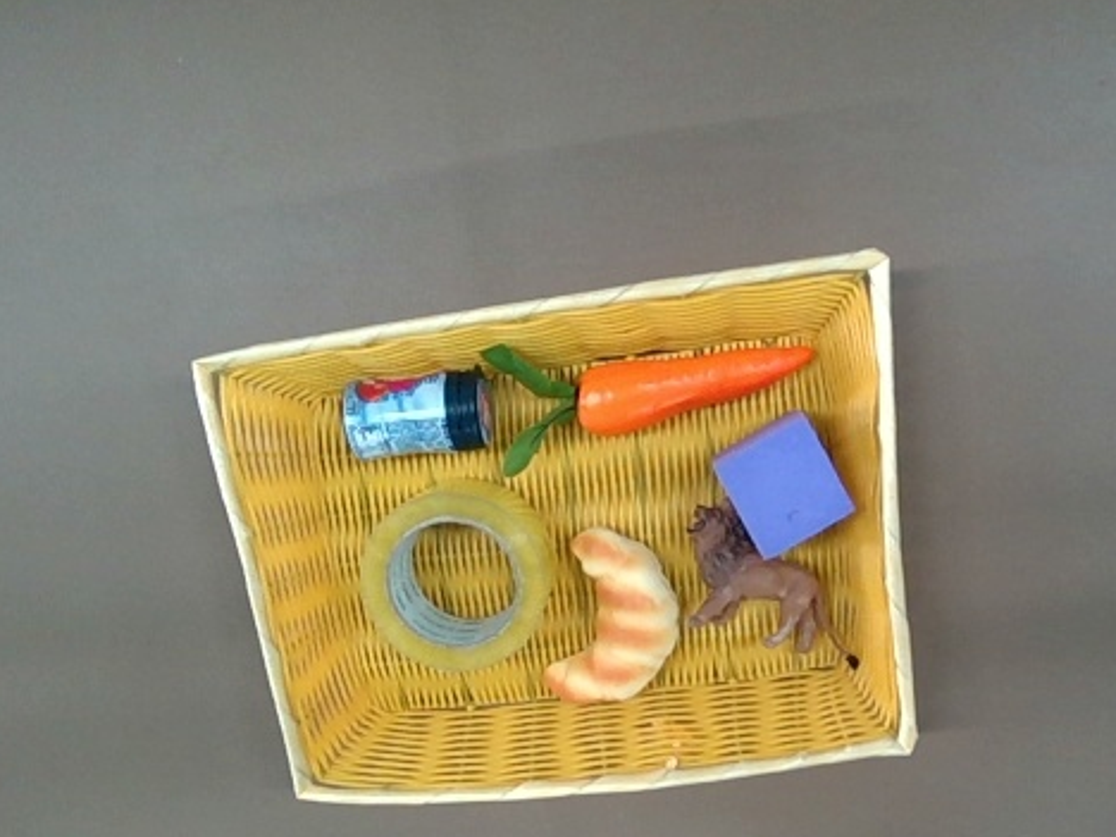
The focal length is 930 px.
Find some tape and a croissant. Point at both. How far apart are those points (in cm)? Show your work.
Tape: at (439, 640), depth ≈ 57.1 cm
Croissant: at (621, 664), depth ≈ 57.7 cm
Gap in the image plane ≈ 11.3 cm
Depth gap = 57.7 − 57.1 = 0.6 cm
Distance = √(gap in the image plane² + depth gap²) = √(11.3² + 0.6²) = 11.3 cm
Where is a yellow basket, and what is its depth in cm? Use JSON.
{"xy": [382, 730], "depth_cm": 62.0}
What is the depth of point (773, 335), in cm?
55.6
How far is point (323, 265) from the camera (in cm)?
56.8
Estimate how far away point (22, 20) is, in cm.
54.4
